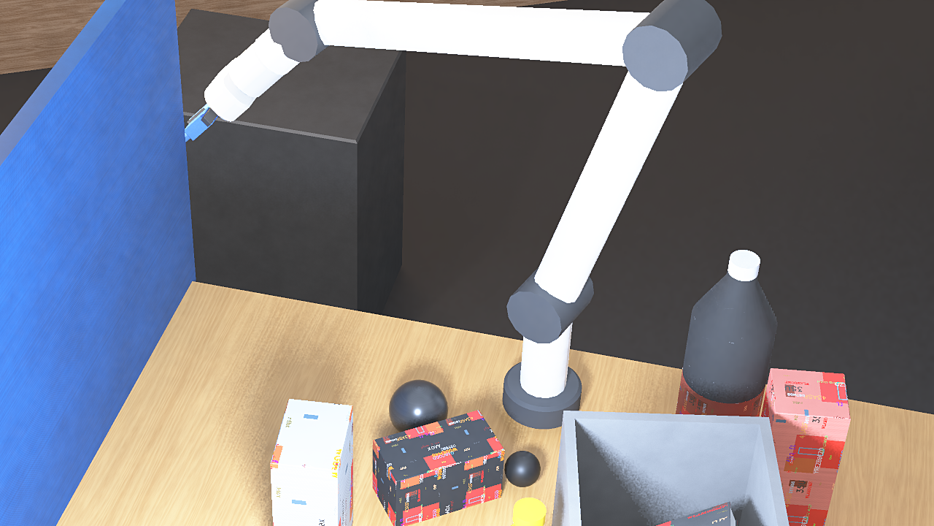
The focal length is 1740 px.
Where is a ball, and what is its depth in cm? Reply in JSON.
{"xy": [522, 469], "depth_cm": 187.7}
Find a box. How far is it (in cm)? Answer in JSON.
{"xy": [314, 465], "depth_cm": 167.8}
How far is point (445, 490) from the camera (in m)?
1.843
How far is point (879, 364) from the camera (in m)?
3.400
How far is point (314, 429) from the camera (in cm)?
171.6
